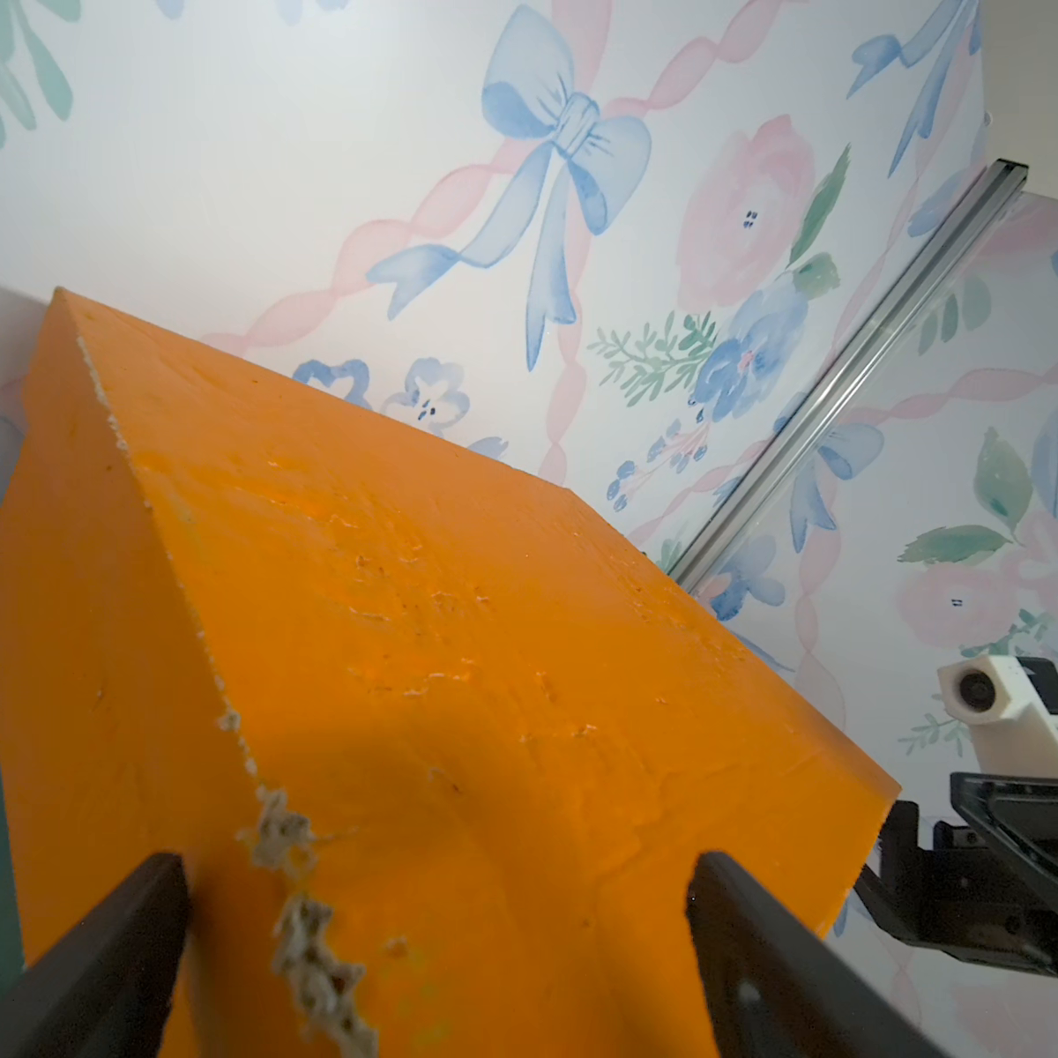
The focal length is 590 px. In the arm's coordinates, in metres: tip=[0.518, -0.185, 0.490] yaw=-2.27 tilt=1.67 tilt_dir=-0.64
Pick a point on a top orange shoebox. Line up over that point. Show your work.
Top orange shoebox: at (433, 641)
Spot straight below the gripper: (440, 880)
Error right in the picture ≈ -0.004 m
Error up in the picture ≈ 0.063 m
Picture right, in the arm's axes = (cos(yaw), sin(yaw)) = (cos(-2.27), sin(-2.27)) = (-0.644, -0.765)
Picture up, in the arm's axes = (-sin(yaw), cos(yaw)) = (0.765, -0.644)
Move = error right × picture right + error up × picture up = -0.004 × (-0.644, -0.765) + 0.063 × (0.765, -0.644) = (0.051, -0.038) m
Goal = tip + move = (0.518, -0.185) + (0.051, -0.038) = (0.569, -0.223) m
Distance to move = √(0.051² + (-0.038)²) = 0.064 m
Lined up before moving (within 0.02 m)? 0.064 ≥ 0.02, so no
